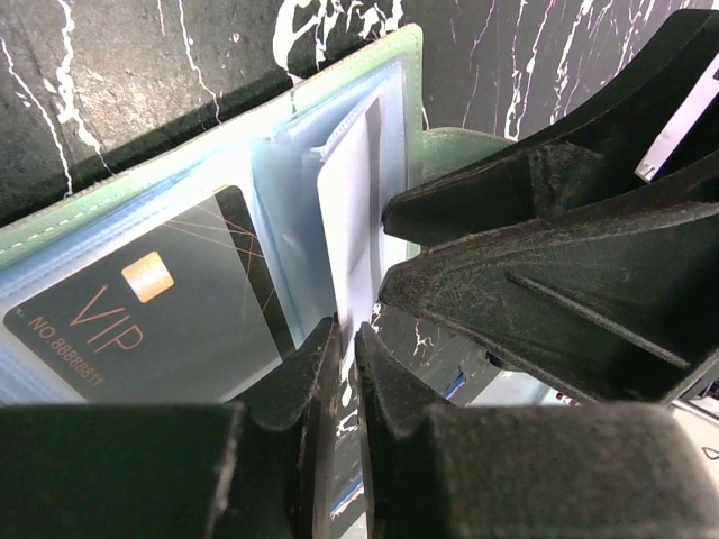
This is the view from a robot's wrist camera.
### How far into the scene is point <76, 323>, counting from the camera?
Approximately 92 millimetres.

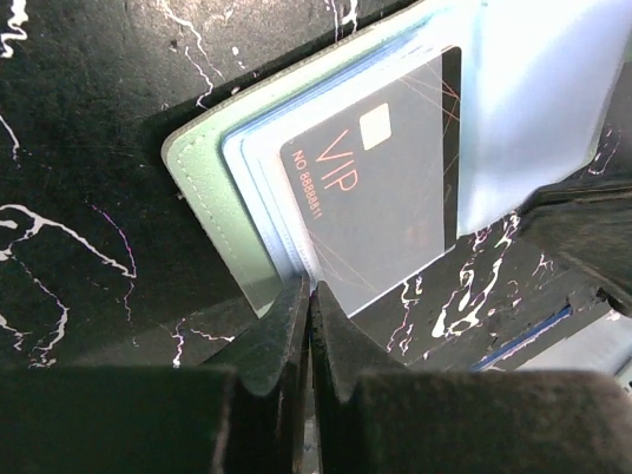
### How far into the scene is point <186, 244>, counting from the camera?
Approximately 125 millimetres.

